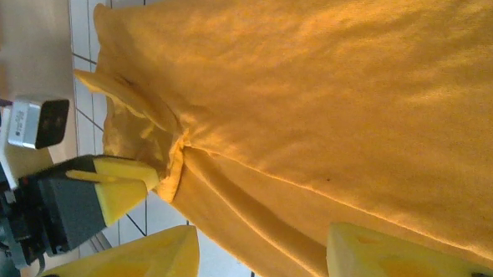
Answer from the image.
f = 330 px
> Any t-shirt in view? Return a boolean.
true
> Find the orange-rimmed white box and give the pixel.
I can't tell, because I don't see any orange-rimmed white box.
